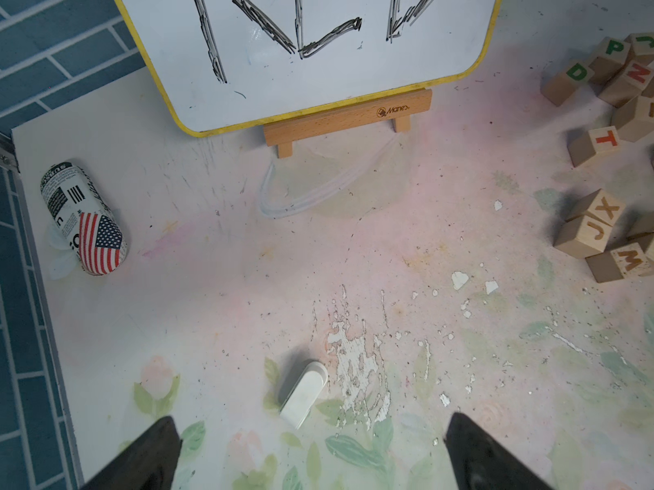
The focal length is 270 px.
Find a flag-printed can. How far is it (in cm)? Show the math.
Location: (81, 215)
Endpoints: (60, 232), (105, 204)
Apparent span = √((105 − 60)² + (232 − 204)²) = 53 px
True span ≈ 6.4 cm
Depth = focal length × true span ÷ apparent span = 270 × 6.4 ÷ 53 = 32.6 cm
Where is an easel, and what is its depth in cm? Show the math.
Location: (395, 108)
Endpoints: (266, 143), (429, 106)
Apparent span = √((429 − 266)² + (143 − 106)²) = 167 px
True span ≈ 19.0 cm
Depth = focal length × true span ÷ apparent span = 270 × 19.0 ÷ 167 = 30.7 cm
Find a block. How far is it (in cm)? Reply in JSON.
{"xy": [583, 235], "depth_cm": 28.8}
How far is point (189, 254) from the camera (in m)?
0.351
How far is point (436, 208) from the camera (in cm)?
33.6
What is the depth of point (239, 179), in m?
0.365
